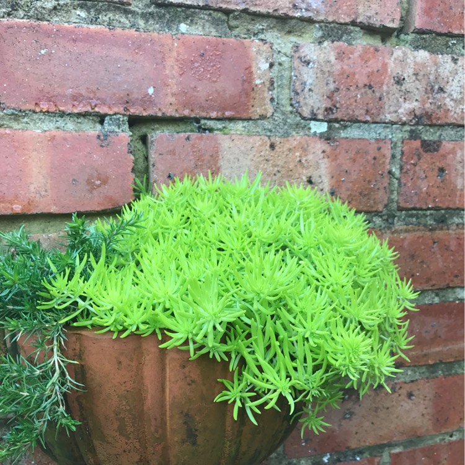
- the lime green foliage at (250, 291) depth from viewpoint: 44.7 cm
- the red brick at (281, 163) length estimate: 22.3 cm
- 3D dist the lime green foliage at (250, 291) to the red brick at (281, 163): 27.7 cm
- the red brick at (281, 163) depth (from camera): 70.4 cm
